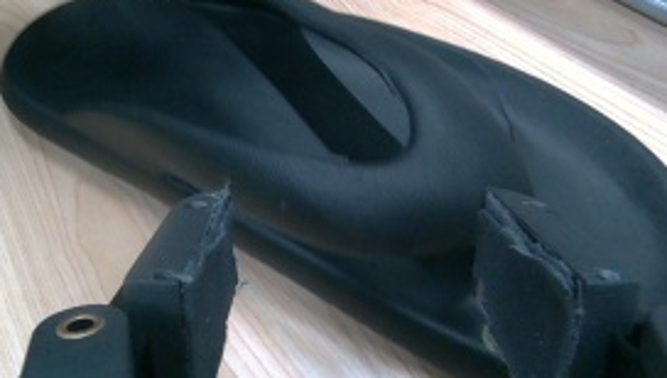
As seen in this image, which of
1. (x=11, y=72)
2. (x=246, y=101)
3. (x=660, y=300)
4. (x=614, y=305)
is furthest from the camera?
(x=11, y=72)

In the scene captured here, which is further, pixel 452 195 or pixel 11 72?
pixel 11 72

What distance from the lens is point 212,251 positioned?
82 mm

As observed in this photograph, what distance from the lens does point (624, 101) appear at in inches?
8.44

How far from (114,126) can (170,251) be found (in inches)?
5.93

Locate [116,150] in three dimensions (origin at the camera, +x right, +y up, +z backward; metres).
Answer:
(-0.088, 0.015, -0.213)

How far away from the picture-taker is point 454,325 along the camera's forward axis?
0.157 meters

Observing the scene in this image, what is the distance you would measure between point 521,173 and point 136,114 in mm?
144

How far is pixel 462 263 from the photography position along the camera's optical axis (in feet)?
0.551

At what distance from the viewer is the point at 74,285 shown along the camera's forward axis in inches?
7.51

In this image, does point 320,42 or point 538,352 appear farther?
point 320,42

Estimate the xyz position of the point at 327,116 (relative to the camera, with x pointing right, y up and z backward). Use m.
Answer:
(-0.002, 0.026, -0.197)

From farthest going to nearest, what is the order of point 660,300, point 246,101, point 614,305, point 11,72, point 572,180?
point 11,72 → point 246,101 → point 572,180 → point 660,300 → point 614,305

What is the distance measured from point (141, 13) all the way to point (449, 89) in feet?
0.485

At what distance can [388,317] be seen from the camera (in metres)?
0.165

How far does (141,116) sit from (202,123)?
2.6cm

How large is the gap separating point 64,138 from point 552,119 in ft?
0.644

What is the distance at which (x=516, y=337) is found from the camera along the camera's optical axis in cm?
8.7

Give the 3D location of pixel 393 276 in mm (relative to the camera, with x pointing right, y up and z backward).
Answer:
(19, -28, -169)

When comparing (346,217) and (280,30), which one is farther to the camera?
(280,30)

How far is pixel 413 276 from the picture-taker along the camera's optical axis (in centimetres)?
16.8

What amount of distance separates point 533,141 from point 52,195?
0.622 ft

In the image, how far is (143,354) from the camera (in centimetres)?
7.1
